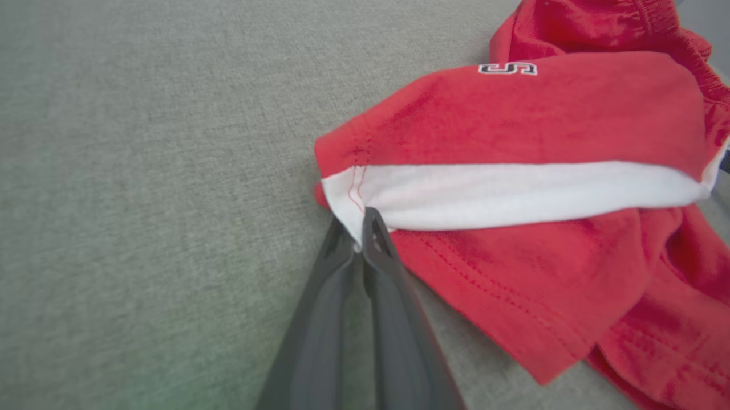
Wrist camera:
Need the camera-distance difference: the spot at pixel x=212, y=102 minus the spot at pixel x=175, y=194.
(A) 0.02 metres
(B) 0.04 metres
(A)
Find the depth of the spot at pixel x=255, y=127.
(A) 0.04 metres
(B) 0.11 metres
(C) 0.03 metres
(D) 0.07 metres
(B)
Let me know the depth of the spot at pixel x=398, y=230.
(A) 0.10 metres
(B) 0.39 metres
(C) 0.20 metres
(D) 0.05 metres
(A)
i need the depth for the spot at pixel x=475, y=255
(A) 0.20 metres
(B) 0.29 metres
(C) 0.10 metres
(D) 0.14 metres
(C)
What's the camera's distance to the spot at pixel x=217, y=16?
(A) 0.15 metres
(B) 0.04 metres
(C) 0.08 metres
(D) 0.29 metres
(A)
